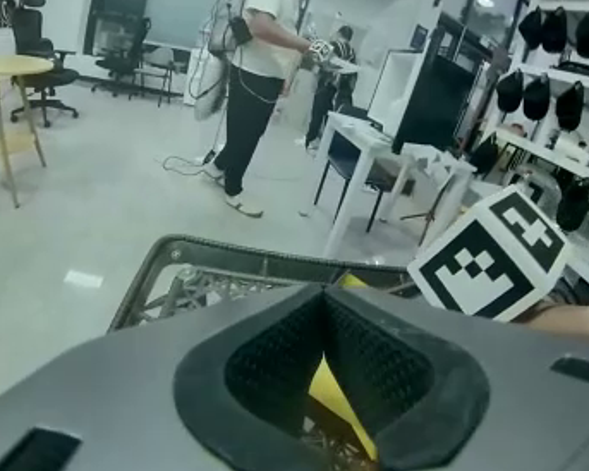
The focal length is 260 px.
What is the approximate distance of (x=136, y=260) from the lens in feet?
3.816

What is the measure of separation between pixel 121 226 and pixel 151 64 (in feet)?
9.972

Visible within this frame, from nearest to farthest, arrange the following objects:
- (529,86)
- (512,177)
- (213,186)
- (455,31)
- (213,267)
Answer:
(213,267) < (529,86) < (512,177) < (213,186) < (455,31)

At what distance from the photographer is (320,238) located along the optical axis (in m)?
1.677

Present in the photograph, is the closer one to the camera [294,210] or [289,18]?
[289,18]

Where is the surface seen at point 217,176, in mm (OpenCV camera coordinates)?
(-566, -411, 1817)

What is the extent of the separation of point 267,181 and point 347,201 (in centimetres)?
103.5

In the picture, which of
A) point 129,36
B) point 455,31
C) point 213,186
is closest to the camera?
point 213,186

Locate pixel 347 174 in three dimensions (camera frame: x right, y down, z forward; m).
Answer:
(0.334, -0.374, 1.566)

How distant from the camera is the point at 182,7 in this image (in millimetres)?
2867

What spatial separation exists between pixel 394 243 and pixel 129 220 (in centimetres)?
170.5

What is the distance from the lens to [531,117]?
95.4 centimetres

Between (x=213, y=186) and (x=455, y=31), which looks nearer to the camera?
(x=213, y=186)

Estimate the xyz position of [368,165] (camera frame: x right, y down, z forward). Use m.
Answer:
(0.338, -0.309, 1.120)

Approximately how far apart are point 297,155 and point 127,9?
374.5 centimetres

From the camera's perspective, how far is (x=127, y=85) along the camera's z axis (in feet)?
10.021

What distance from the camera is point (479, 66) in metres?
3.911

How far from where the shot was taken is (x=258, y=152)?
2565 millimetres

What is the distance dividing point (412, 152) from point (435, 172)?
207 mm

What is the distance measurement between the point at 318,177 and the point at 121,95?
3248 mm

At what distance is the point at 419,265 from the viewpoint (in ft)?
0.546

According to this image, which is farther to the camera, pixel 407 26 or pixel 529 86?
pixel 407 26

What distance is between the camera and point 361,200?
2.277m
